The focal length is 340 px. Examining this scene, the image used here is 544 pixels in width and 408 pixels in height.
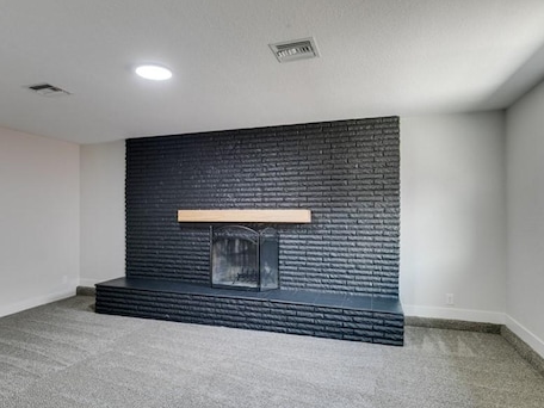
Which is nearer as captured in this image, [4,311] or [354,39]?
[354,39]

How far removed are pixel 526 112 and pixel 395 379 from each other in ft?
8.43

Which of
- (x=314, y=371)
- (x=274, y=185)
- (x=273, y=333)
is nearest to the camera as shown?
(x=314, y=371)

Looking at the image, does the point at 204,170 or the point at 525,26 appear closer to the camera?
the point at 525,26

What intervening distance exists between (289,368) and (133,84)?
105 inches

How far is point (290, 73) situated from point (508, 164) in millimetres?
2489

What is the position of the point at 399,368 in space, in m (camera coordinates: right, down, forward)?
(1.03, 1.34, 2.80)

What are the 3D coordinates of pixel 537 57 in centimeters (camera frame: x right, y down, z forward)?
(179, -98, 242)

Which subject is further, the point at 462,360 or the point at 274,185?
the point at 274,185

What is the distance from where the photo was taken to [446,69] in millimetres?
2612

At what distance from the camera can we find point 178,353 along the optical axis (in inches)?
119

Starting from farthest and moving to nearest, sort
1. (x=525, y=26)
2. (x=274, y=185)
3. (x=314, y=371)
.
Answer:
(x=274, y=185) → (x=314, y=371) → (x=525, y=26)

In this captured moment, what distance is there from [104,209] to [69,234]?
65 cm

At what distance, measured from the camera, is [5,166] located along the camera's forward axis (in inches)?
165

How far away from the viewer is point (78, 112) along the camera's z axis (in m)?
3.55

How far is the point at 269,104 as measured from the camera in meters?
3.39

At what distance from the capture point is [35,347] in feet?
10.1

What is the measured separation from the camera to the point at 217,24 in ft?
6.33

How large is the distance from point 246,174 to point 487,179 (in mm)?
2684

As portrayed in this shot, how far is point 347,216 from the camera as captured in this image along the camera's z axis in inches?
158

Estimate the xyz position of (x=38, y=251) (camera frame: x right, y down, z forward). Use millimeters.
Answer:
(-3266, 661, 4621)

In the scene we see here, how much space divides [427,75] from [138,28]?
82.9 inches

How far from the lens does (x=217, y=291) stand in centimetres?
406
